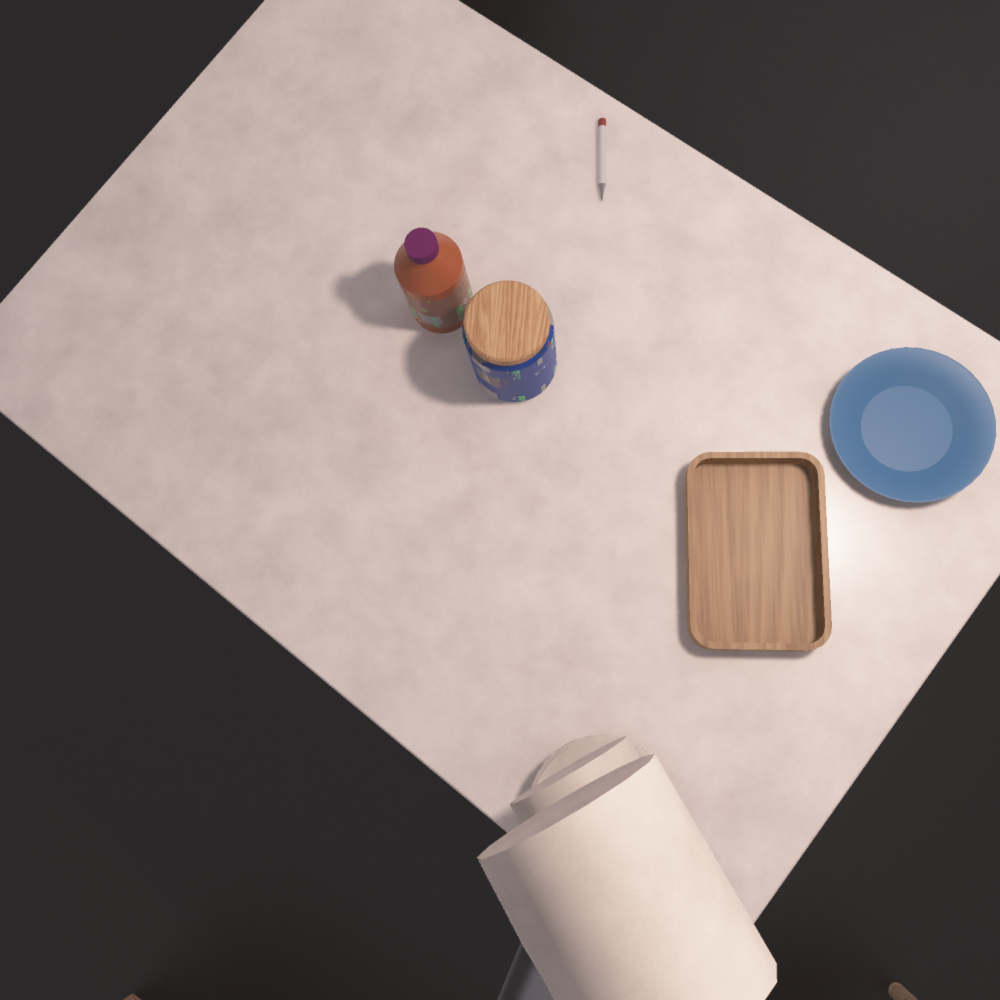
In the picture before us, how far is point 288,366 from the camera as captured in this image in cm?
100.1

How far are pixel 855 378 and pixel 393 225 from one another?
500 mm

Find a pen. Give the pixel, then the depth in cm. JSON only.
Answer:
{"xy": [602, 155], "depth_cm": 100.8}

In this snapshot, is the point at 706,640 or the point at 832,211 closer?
the point at 706,640

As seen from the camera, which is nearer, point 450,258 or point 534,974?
point 534,974

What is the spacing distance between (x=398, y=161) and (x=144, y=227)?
11.33 inches

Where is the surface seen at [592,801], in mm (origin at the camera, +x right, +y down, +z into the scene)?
(42, 138, 437)

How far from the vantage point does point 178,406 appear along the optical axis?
1003 mm

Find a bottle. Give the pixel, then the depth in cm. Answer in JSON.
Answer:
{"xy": [433, 280], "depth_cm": 88.8}

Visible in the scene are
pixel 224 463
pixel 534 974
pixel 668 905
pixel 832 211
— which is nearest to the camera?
pixel 668 905

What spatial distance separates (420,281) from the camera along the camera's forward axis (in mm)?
889

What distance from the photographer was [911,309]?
0.955 meters

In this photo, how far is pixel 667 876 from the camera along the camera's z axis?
1.423 feet

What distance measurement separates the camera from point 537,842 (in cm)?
43.6

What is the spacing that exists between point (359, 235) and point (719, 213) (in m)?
0.379

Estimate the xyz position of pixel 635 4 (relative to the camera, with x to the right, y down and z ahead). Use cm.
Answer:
(30.0, -109.7, 211.9)

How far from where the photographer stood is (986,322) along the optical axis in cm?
191.0

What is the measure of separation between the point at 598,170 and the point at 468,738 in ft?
1.958

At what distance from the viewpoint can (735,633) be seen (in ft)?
2.969
